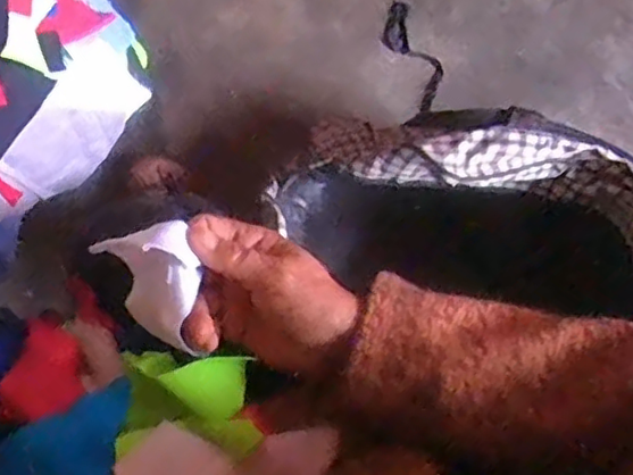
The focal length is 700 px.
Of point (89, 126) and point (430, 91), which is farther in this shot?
point (430, 91)

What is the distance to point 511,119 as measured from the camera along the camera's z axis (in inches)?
30.61

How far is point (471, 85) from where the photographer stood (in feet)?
3.360

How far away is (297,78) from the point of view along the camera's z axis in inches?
39.08

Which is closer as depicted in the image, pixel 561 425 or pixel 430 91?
pixel 561 425

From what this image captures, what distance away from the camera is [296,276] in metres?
0.393

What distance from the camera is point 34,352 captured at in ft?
1.383

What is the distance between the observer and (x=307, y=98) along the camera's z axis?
3.274 ft

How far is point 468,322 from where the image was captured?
41.7 cm

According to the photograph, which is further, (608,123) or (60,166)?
(608,123)

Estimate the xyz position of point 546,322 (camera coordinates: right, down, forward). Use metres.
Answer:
(0.128, 0.051, 0.429)

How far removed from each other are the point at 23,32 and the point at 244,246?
184 mm

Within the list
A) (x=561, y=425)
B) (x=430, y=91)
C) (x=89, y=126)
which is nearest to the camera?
(x=561, y=425)

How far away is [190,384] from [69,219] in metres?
0.506

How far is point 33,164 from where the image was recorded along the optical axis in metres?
0.470

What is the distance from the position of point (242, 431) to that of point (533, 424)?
0.510 ft

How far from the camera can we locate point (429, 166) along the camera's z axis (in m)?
0.764

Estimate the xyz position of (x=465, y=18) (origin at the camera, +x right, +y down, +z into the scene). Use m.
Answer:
(0.190, -0.290, 1.037)

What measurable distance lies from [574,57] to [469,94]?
152 mm

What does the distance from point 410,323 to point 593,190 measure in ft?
1.513

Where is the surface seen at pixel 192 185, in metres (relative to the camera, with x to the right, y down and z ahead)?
(-0.159, -0.063, 0.876)

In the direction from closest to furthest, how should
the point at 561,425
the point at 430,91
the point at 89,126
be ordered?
the point at 561,425, the point at 89,126, the point at 430,91

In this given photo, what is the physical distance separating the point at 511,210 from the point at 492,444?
48.4 cm
